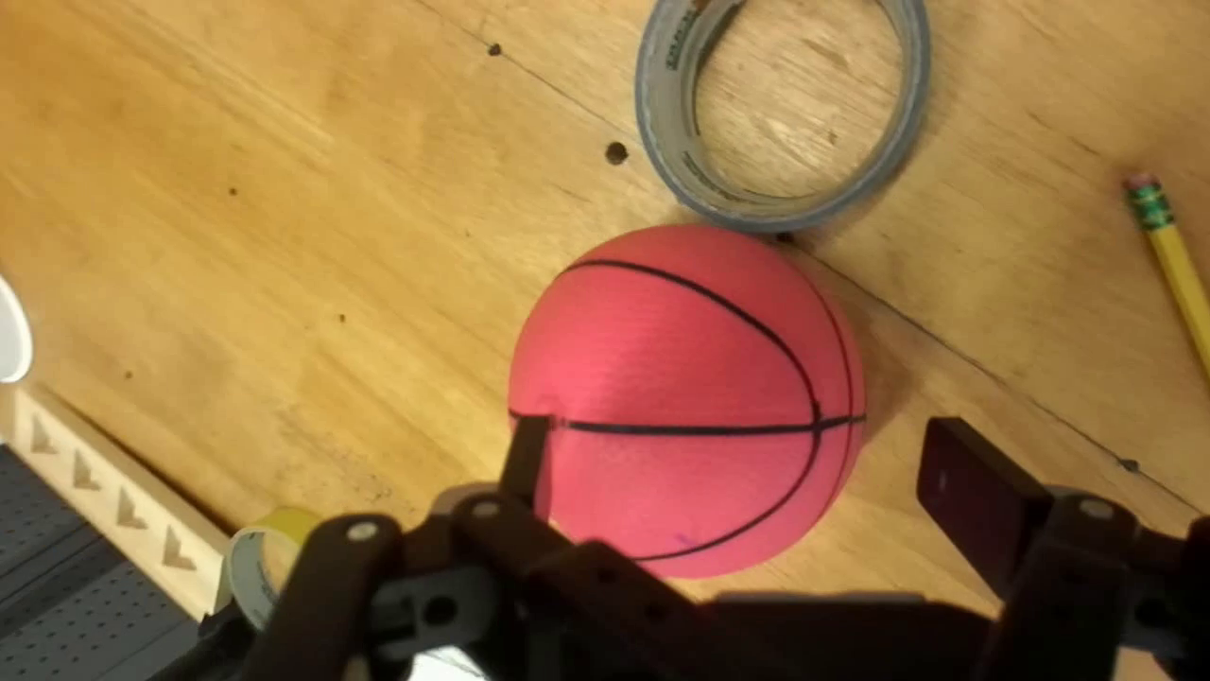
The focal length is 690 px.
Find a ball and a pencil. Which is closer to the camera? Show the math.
Ball: at (686, 362), depth ≈ 18.5 cm
Pencil: at (1153, 211), depth ≈ 21.9 cm
Depths: 18.5 < 21.9
Closer to the camera: ball
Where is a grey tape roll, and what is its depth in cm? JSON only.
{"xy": [691, 183], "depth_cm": 23.6}
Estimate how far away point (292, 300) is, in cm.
38.2
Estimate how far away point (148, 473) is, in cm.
46.2
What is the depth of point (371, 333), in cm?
36.6
